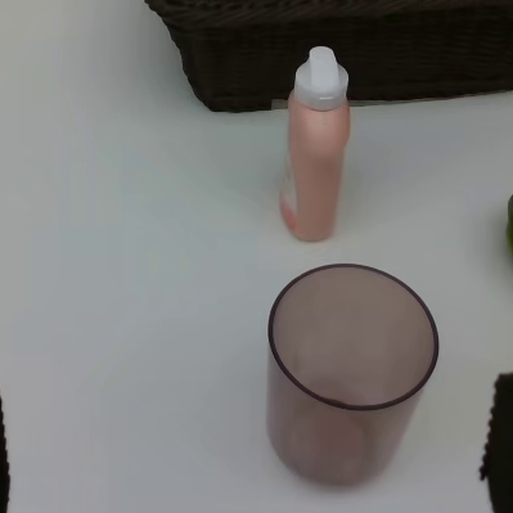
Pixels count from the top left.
- Determine the left-right offset of the cup from the fingertips. Report lengths in mm.
- Right by 59 millimeters
- Does the ray from the fingers go within 30 millimeters of the pink bottle?
- No
- Along the approach vector, what's the offset from the TCP to the cup (mm)?
- 215 millimeters
- would 700 millimeters of forward travel leave the gripper short of the pink bottle
- No
